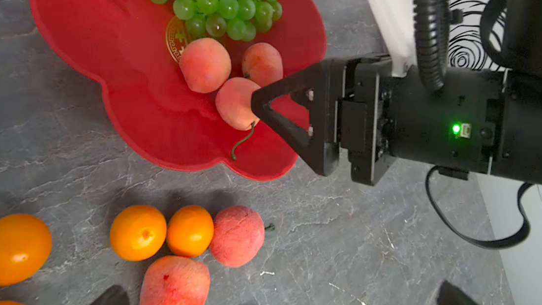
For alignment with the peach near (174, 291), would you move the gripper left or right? Left.
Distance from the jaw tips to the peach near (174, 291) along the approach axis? 6.9 centimetres.
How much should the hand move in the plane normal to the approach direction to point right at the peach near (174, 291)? Left 6.6 centimetres, then down 9.3 centimetres.
